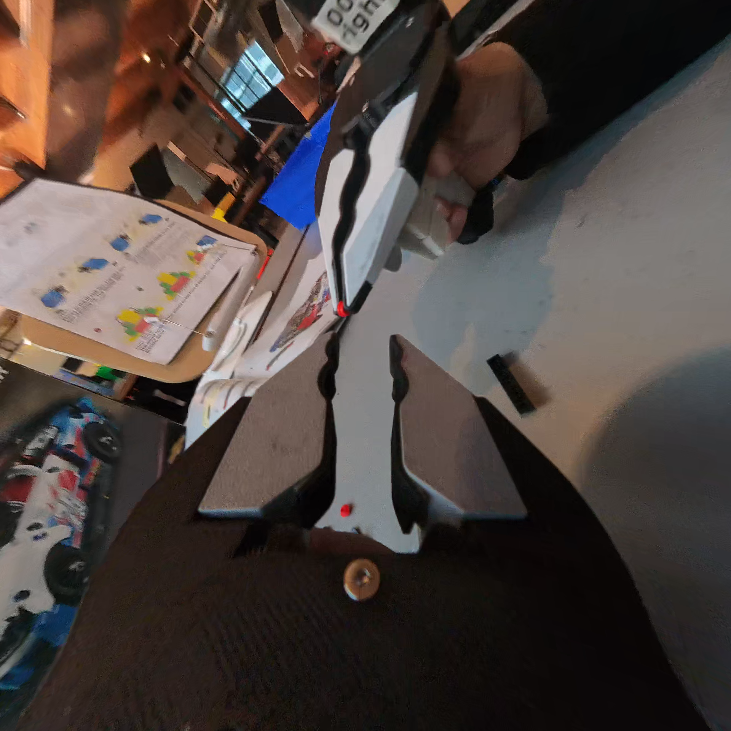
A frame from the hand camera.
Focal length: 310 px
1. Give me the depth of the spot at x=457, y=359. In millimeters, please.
It's roughly 210 mm from the lens.
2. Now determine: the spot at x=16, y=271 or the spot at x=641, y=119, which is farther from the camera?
The spot at x=16, y=271 is further.
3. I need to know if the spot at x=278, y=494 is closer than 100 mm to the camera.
Yes.
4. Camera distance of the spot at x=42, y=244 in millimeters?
468 mm.
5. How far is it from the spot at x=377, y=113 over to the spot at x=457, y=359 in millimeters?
roughly 149 mm
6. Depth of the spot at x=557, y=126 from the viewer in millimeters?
Looks like 215 mm.
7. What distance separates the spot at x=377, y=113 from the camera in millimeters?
Its depth is about 163 mm.
